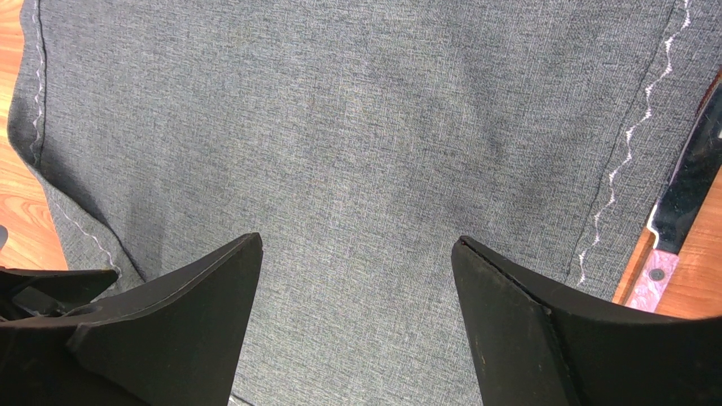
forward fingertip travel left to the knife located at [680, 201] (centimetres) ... 3.1
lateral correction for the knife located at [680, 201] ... right
